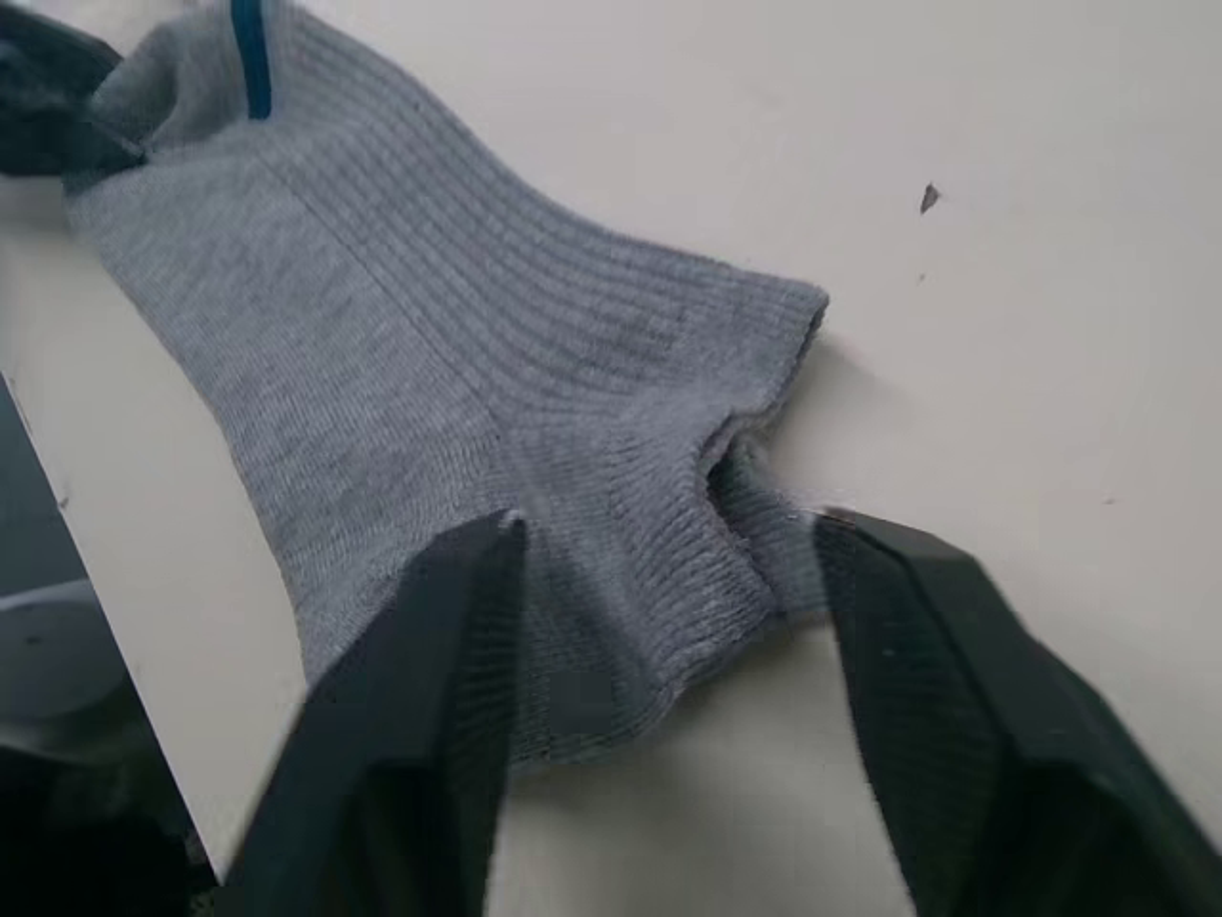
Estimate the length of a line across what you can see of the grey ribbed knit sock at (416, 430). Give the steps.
Actual size ≈ 9.1 cm
Edge pixels: (301, 644), (543, 197)
Size in pixels = √((543 - 301)² + (644 - 197)²) = 508 px
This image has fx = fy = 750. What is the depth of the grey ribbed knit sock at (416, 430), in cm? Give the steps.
Distance from the camera = focal length · actual size / size in pixels = 750 · 9.1 / 508 = 13.4 cm
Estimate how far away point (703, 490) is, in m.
0.099
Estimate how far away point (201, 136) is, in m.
0.181
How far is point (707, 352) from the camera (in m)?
0.117
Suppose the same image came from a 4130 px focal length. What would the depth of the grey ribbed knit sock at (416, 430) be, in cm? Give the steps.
Distance from the camera = focal length · actual size / size in pixels = 4130 · 9.1 / 508 = 74.0 cm
